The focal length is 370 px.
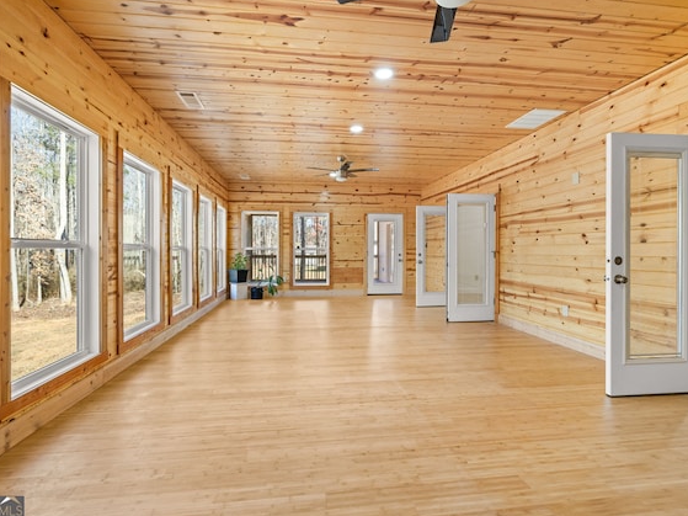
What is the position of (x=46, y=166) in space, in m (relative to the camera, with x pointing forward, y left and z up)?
(2.58, 2.08, 0.64)

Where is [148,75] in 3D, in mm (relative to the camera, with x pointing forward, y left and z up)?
(3232, 1709, 1591)

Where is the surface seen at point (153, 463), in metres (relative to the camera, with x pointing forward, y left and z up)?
(1.85, 0.96, -1.03)

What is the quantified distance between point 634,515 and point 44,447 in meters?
2.85

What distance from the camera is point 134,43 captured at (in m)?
2.72

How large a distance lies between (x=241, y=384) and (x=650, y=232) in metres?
3.61

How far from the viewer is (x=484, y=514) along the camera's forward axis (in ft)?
5.00

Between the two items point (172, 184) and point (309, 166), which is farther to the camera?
point (309, 166)

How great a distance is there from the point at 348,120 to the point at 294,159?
218 cm

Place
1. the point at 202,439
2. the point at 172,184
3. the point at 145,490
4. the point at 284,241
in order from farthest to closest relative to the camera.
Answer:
the point at 284,241, the point at 172,184, the point at 202,439, the point at 145,490

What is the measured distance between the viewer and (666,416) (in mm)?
2441

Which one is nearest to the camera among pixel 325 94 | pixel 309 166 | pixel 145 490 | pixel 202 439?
pixel 145 490

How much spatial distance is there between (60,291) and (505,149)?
554cm

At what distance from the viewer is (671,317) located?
2992 mm

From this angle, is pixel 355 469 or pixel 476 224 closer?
pixel 355 469

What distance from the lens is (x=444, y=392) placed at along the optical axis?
2.84m

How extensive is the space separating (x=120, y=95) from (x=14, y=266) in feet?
5.90

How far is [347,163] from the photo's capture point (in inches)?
234

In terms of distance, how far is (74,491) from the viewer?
64.2 inches

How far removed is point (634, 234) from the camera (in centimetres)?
294

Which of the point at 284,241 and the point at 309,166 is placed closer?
the point at 309,166

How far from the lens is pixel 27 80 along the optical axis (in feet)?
6.99

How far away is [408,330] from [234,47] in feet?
12.5
